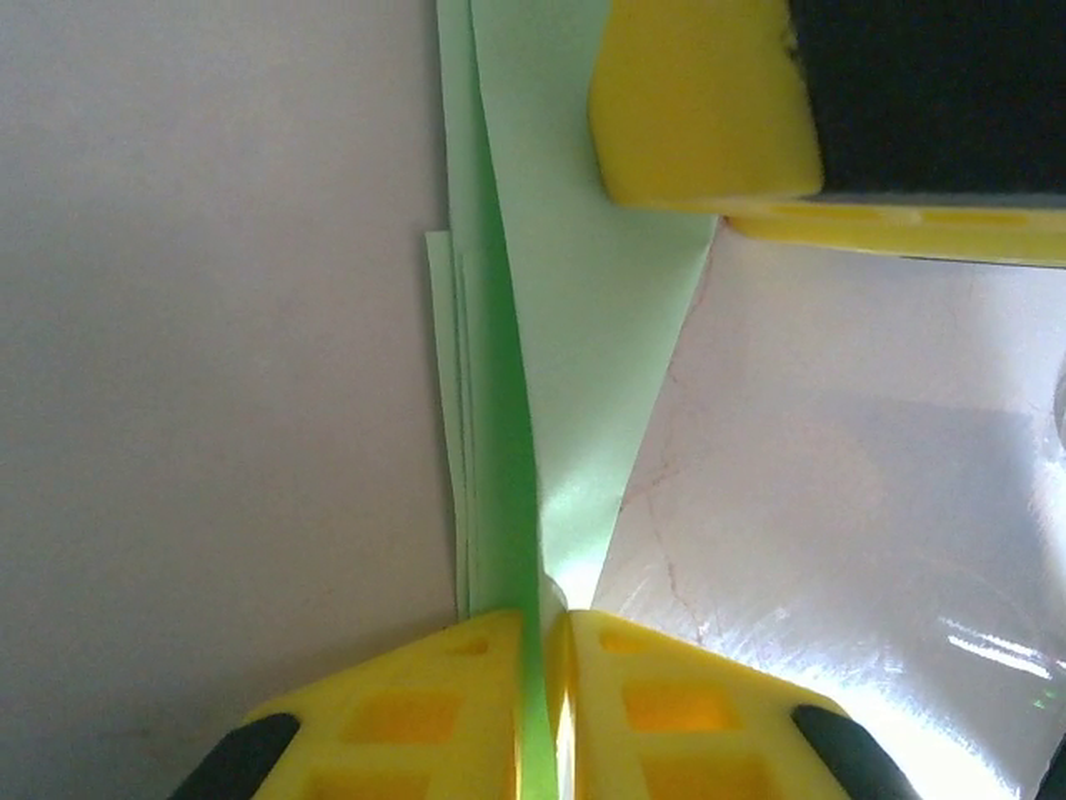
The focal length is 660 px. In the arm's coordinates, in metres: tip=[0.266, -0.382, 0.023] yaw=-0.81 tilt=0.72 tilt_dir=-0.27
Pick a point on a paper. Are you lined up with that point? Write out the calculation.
Paper: pixel (575, 334)
Where the gripper would land if lowered vertically: (542, 641)
Gap right in the picture ≈ 0.008 m
Gap up in the picture ≈ 0.045 m
Picture right, in the arm's axes = (cos(yaw), sin(yaw)) = (cos(-0.81), sin(-0.81)) = (0.689, -0.724)
Picture up, in the arm's axes = (-sin(yaw), cos(yaw)) = (0.724, 0.689)
Move = gap right * picture right + gap up * picture up = 0.008 * (0.689, -0.724) + 0.045 * (0.724, 0.689) = (0.038, 0.025) m
Goal = tip + move = (0.266, -0.382) + (0.038, 0.025) = (0.304, -0.357) m
Length of the move = sqrt(0.038^2 + 0.025^2) = 0.045 m
Lined up (within 0.02 m)? 0.045 >= 0.02, so no
